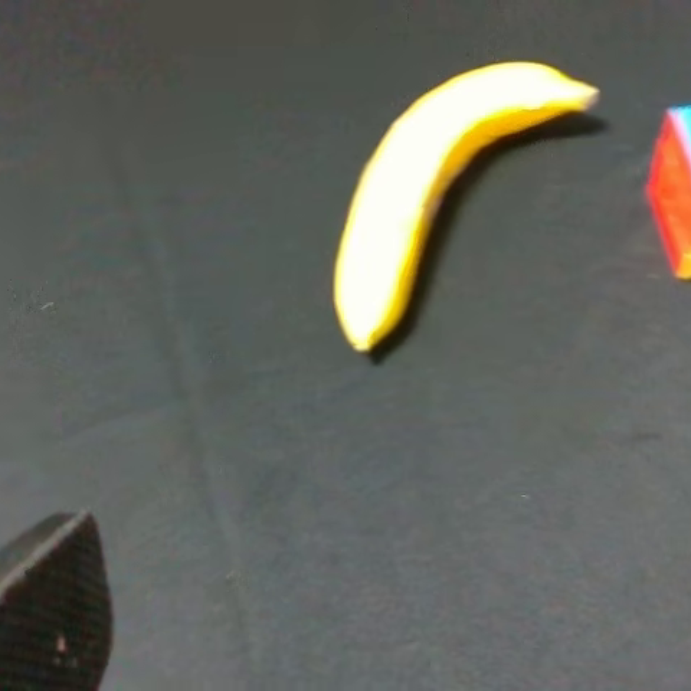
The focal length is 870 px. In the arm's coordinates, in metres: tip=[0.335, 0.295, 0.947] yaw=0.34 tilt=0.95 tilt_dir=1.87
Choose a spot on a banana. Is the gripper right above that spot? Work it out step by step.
Banana: pixel (422, 186)
Where the gripper would land: below the image
Error right in the image ~ 0.005 m
Error up in the image ~ 0.235 m
Image right, in the arm's axes = (cos(yaw), sin(yaw)) = (cos(0.34), sin(0.34)) = (0.943, 0.333)
Image up, in the arm's axes = (-sin(yaw), cos(yaw)) = (-0.333, 0.943)
Move = error right * image right + error up * image up = 0.005 * (0.943, 0.333) + 0.235 * (-0.333, 0.943) = (-0.074, 0.223) m
New position = tip + move = (0.335, 0.295) + (-0.074, 0.223) = (0.261, 0.518) m
Distance to move = sqrt((-0.074)**2 + 0.223**2) = 0.235 m
Lined up (within 0.02 m)? 0.235 >= 0.02, so no
